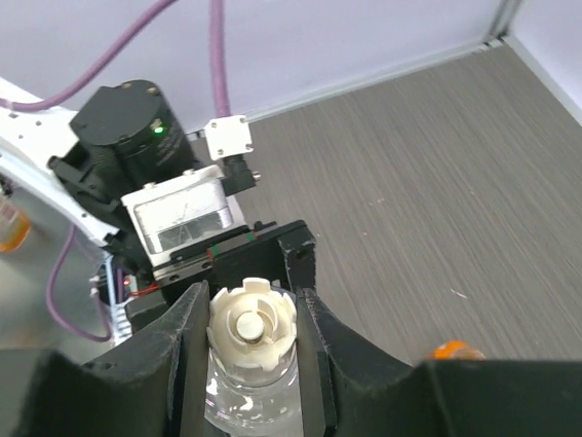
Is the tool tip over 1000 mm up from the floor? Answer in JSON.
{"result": false}

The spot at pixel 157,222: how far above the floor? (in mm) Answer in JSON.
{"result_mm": 421}

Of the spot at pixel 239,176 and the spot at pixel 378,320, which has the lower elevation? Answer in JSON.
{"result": "spot at pixel 378,320"}

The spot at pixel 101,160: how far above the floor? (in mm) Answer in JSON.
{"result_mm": 391}

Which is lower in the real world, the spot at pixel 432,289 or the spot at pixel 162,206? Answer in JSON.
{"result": "spot at pixel 432,289"}

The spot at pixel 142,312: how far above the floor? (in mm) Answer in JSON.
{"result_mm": 375}

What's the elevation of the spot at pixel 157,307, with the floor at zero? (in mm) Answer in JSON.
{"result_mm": 373}

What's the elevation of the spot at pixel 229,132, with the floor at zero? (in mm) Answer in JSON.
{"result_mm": 428}

